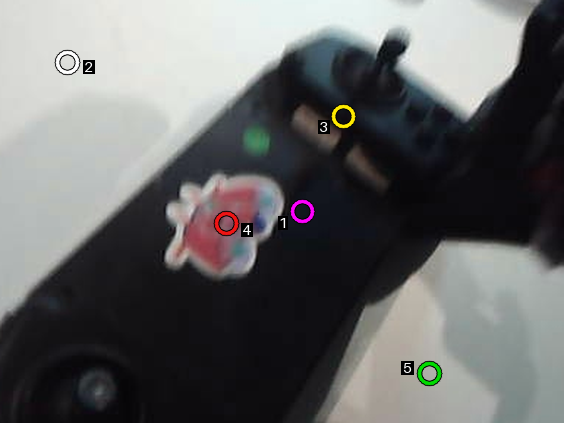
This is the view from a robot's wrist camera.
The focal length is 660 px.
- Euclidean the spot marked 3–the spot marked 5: 4.2in
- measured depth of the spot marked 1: 9.2in
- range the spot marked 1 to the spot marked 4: 1.2in
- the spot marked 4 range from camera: 8.6in
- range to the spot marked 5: 10.6in
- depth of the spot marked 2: 10.1in
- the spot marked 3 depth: 10.1in
